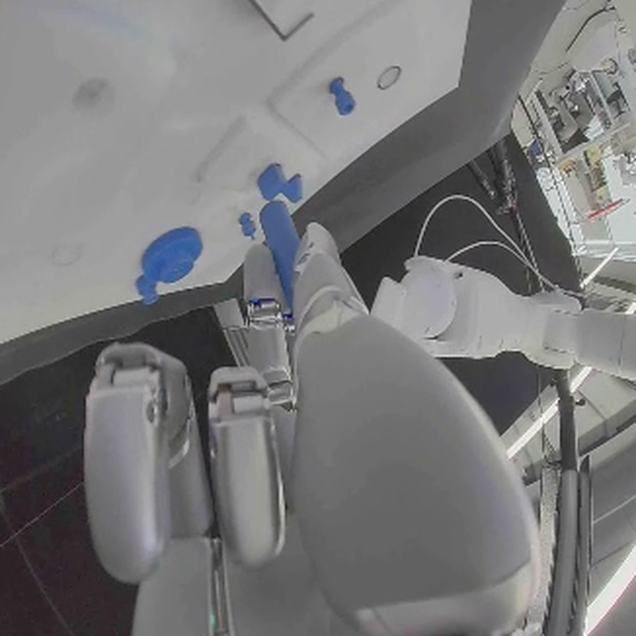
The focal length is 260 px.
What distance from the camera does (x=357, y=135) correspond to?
0.822 ft

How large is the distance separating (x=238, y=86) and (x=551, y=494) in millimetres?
738

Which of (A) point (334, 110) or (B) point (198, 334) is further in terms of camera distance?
(B) point (198, 334)

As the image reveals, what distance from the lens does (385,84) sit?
7.43 inches

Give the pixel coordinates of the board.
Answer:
(75,67)

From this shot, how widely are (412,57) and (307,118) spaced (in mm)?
98

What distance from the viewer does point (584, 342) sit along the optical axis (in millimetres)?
303

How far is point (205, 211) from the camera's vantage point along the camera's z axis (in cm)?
22.9

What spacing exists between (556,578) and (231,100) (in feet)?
2.384

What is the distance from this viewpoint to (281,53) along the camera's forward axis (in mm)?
128

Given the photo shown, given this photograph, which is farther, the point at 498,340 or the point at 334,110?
the point at 498,340

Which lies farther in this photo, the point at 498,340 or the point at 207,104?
the point at 498,340

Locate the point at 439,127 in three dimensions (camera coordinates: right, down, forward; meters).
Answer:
(0.174, -0.234, 0.330)

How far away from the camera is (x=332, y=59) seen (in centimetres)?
14.4

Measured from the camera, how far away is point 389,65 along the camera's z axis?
0.168 m

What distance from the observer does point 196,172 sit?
0.585 feet

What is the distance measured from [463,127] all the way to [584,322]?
1.159ft

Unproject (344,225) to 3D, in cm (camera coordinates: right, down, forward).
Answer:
(5.4, -15.9, 54.8)
